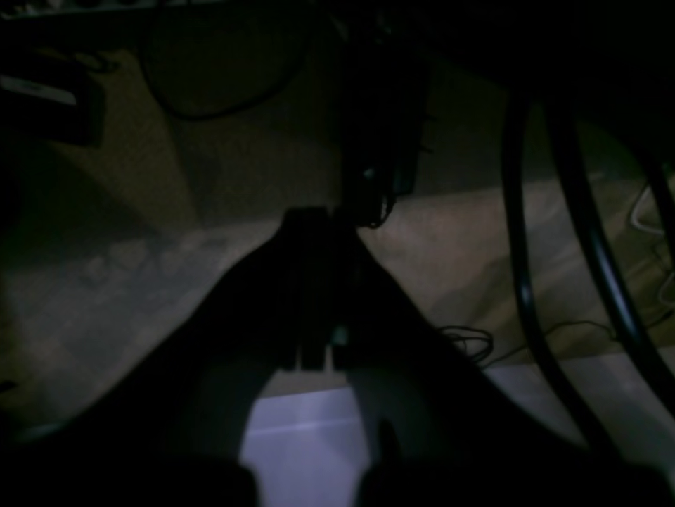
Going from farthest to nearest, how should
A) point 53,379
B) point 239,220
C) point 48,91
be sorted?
point 53,379 > point 239,220 > point 48,91

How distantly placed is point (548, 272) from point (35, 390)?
4.172ft

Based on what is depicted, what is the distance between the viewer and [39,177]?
54.1 centimetres

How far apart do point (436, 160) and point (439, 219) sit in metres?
0.123

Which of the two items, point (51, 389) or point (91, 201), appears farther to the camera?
point (51, 389)

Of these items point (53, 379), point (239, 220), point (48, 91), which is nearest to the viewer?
point (48, 91)

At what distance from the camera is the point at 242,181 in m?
0.591

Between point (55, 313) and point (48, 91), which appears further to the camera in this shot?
point (55, 313)

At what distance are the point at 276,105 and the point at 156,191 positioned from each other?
0.235 meters

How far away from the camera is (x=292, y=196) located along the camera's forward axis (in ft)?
2.034

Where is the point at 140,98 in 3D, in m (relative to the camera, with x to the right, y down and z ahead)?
(-0.261, -0.206, 0.489)

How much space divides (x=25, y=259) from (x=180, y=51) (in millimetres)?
476

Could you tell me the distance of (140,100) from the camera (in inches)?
19.35

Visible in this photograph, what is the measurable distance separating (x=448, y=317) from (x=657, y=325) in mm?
714

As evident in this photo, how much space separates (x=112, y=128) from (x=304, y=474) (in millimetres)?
843

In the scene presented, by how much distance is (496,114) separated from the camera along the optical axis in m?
0.599

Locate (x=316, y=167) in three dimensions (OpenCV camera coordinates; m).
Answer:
(-0.034, -0.133, 0.591)

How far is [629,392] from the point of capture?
1.086 metres

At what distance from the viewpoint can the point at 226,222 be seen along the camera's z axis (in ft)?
2.085

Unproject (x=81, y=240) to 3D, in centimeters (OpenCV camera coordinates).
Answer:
(-43.9, -2.2, 62.1)

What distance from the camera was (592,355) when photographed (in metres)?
1.160

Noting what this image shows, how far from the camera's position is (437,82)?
0.548 meters

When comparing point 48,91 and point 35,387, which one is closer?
point 48,91
